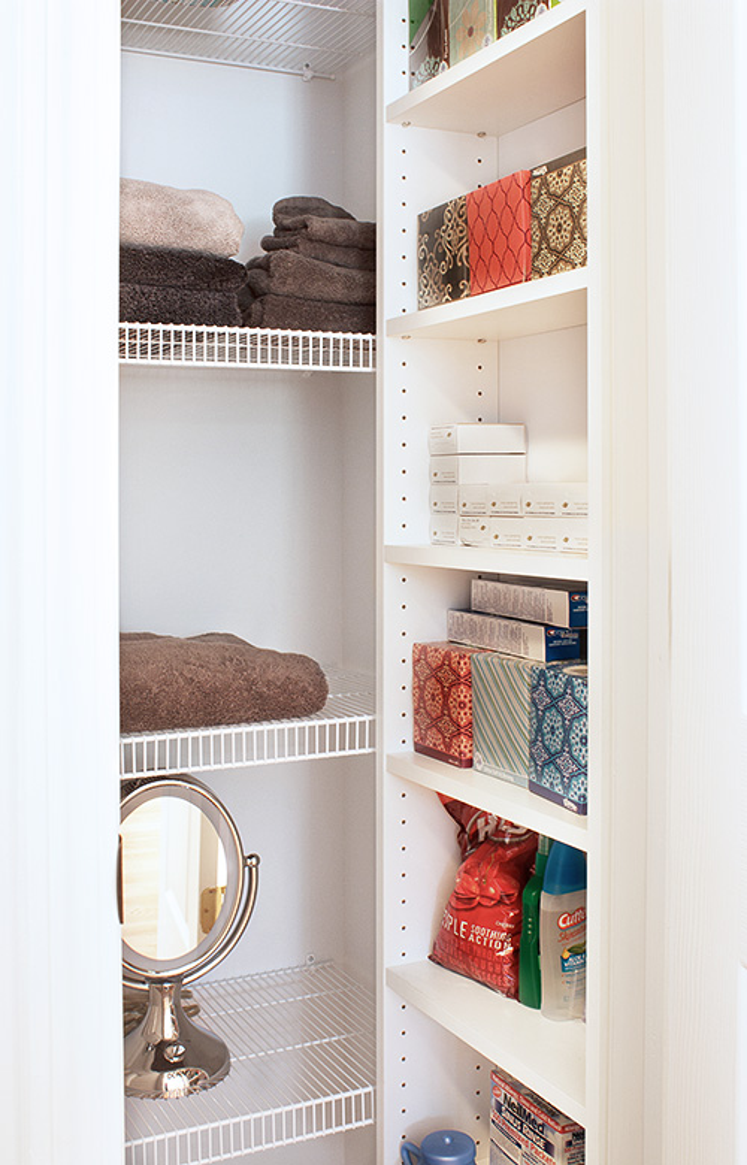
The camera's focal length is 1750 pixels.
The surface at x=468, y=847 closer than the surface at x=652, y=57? nope
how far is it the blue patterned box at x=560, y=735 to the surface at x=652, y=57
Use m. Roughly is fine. I'd say 0.6 m.
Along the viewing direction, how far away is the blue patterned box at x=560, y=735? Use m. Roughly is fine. I'd estimate 1.6 m.
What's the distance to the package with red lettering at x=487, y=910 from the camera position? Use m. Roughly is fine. Somewhere near 1.8 m.
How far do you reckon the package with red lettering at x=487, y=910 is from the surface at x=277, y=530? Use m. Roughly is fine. I get 0.6 m.
